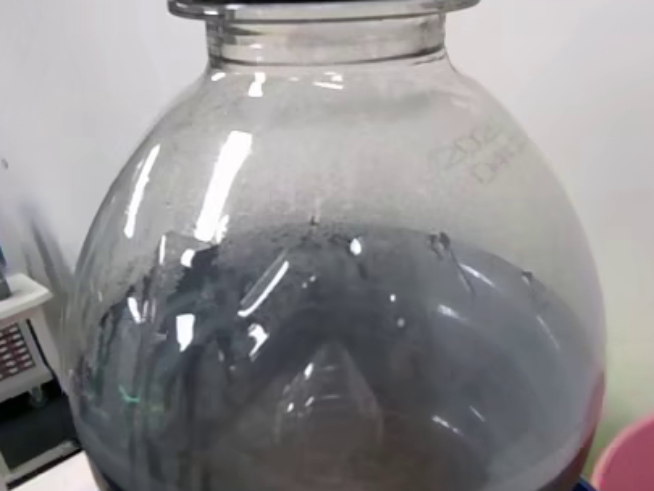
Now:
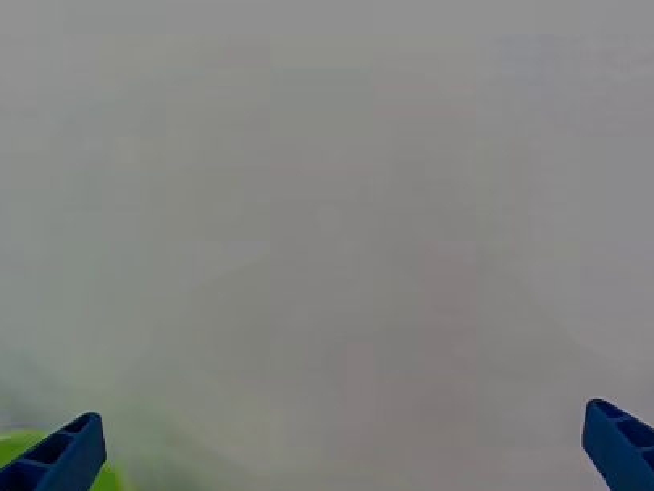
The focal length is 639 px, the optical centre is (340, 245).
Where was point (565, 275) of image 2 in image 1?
out of view
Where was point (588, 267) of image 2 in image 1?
out of view
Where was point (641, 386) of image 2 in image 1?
out of view
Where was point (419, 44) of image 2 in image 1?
out of view
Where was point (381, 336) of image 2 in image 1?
out of view
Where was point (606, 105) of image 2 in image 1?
out of view
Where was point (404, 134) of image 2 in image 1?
out of view
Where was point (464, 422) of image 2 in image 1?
out of view
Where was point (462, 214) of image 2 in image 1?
out of view
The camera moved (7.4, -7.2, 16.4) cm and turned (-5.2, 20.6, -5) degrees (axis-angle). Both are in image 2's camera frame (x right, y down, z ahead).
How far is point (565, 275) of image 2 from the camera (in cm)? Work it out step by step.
In image 1: out of view, so can't triangulate
Estimated depth: about 18.8 cm
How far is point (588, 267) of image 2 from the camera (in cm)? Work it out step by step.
In image 1: out of view, so can't triangulate
Estimated depth: about 18.3 cm
